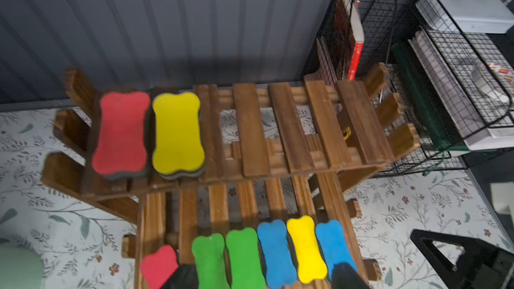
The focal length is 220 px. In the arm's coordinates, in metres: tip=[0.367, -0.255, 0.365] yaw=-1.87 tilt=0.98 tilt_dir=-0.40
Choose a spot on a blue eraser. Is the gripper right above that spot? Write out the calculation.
Blue eraser: at (271, 230)
Going straight down, the gripper lands at: (239, 277)
Offset right in the picture ~ 0.038 m
Offset up in the picture ~ 0.048 m
Picture right, in the arm's axes = (cos(yaw), sin(yaw)) = (cos(-1.87), sin(-1.87)) = (-0.295, -0.956)
Picture up, in the arm's axes = (-sin(yaw), cos(yaw)) = (0.956, -0.295)
Move = offset right * picture right + offset up * picture up = 0.038 * (-0.295, -0.956) + 0.048 * (0.956, -0.295) = (0.035, -0.050) m
Target = tip + move = (0.367, -0.255) + (0.035, -0.050) = (0.402, -0.305) m
Length of the move = sqrt(0.035**2 + (-0.050)**2) = 0.061 m
Lined up (within 0.02 m)? 0.061 >= 0.02, so no
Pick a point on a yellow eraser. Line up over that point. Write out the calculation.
Yellow eraser: at (313, 269)
Going straight down, the gripper lands at: (239, 277)
Offset right in the picture ~ 0.089 m
Offset up in the picture ~ 0.007 m
Picture right, in the arm's axes = (cos(yaw), sin(yaw)) = (cos(-1.87), sin(-1.87)) = (-0.295, -0.956)
Picture up, in the arm's axes = (-sin(yaw), cos(yaw)) = (0.956, -0.295)
Move = offset right * picture right + offset up * picture up = 0.089 * (-0.295, -0.956) + 0.007 * (0.956, -0.295) = (-0.020, -0.087) m
Target = tip + move = (0.367, -0.255) + (-0.020, -0.087) = (0.347, -0.342) m
Length of the move = sqrt((-0.020)**2 + (-0.087)**2) = 0.089 m
Lined up before moving (within 0.02 m)? 0.089 >= 0.02, so no
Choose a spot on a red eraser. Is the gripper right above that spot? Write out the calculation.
Red eraser: at (121, 152)
Going straight down, the gripper lands at: (239, 277)
Offset right in the picture ~ -0.100 m
Offset up in the picture ~ 0.079 m
Picture right, in the arm's axes = (cos(yaw), sin(yaw)) = (cos(-1.87), sin(-1.87)) = (-0.295, -0.956)
Picture up, in the arm's axes = (-sin(yaw), cos(yaw)) = (0.956, -0.295)
Move = offset right * picture right + offset up * picture up = -0.100 * (-0.295, -0.956) + 0.079 * (0.956, -0.295) = (0.105, 0.072) m
Target = tip + move = (0.367, -0.255) + (0.105, 0.072) = (0.472, -0.183) m
Length of the move = sqrt(0.105**2 + 0.072**2) = 0.127 m
Lined up (within 0.02 m)? 0.127 >= 0.02, so no
